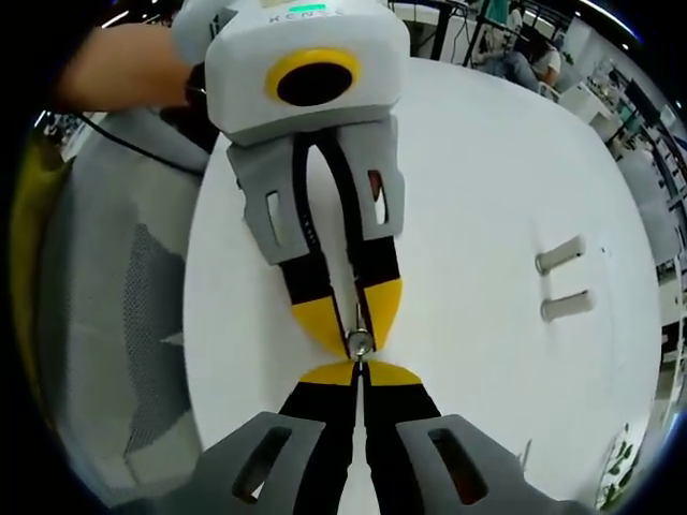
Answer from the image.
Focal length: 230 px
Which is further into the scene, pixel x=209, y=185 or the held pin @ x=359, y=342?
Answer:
pixel x=209, y=185
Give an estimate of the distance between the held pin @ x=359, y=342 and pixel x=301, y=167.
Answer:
~9.5 cm
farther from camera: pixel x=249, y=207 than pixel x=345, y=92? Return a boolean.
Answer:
true
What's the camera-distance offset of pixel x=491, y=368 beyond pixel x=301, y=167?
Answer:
~5.3 cm
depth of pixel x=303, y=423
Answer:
~5.3 cm
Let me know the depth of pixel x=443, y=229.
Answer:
~20.1 cm
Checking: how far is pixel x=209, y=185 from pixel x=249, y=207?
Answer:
~18.2 cm
